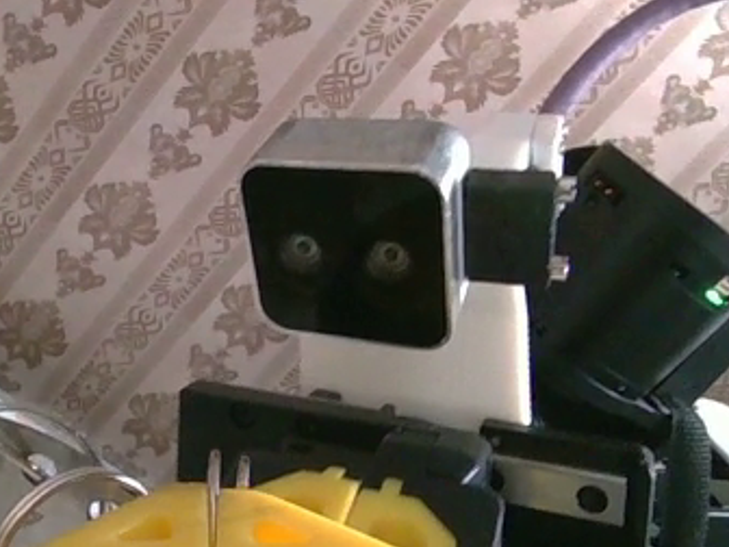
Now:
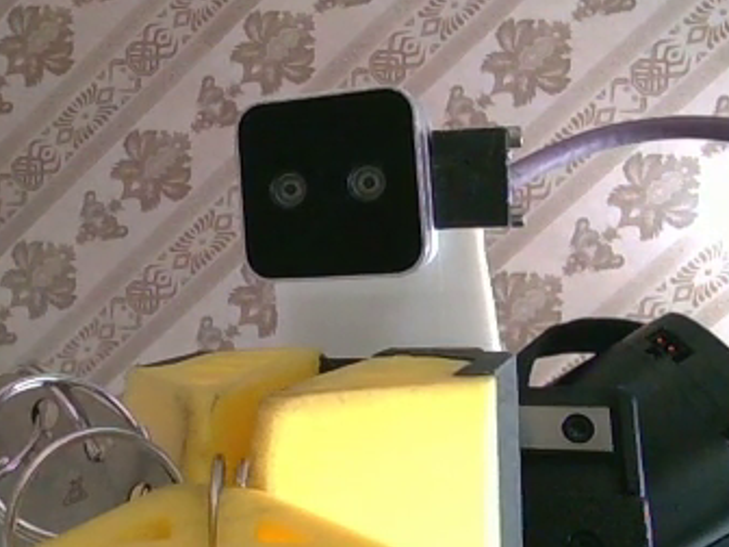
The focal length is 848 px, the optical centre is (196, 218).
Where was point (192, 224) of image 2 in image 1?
[122, 31]
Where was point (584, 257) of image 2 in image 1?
out of view
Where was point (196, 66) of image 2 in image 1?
out of view
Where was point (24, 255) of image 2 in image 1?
out of view
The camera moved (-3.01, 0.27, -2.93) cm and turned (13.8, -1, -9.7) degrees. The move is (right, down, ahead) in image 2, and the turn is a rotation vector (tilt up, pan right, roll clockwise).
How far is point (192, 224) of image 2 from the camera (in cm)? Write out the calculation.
Same point in image 1: (122, 31)
Lens distortion: small
Without the rotation = (122, 31) rotated by (-13.8, 1, 9.7) degrees = (153, 229)
Parallax in x = 153 − 192 = -39 px
Pixels from centre = 153 − 196 = -43 px
Depth = (focal length × move right − pixels from centre × move ahead) / parallax = (848 × (-3.01) − (-43) × (-2.93)) / (-39) = (-2552.48 − 125.99) / (-39) = -2678.47 / (-39) = 68.7 cm
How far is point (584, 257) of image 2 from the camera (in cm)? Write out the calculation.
Same point in image 1: out of view, so can't triangulate
Estimated depth ≈ 65.2 cm
